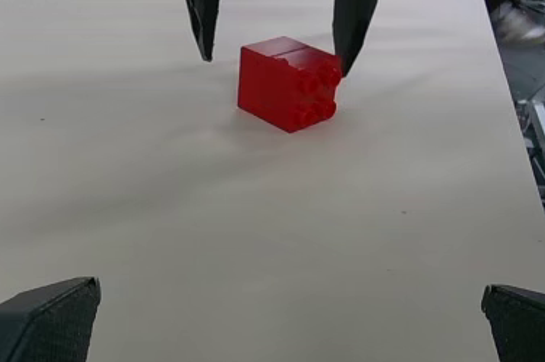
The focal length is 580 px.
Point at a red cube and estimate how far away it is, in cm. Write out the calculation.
Location: (290, 81)
Edge pixels: (240, 81), (336, 88)
Size in the image = √((336 − 240)² + (88 − 81)²) = 96 px
Physical size ≈ 4.7 cm
Depth = focal length × physical size / size in the image = 580 × 4.7 / 96 = 28.4 cm
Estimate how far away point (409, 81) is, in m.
0.337
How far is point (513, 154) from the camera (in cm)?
27.3
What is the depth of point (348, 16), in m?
0.278
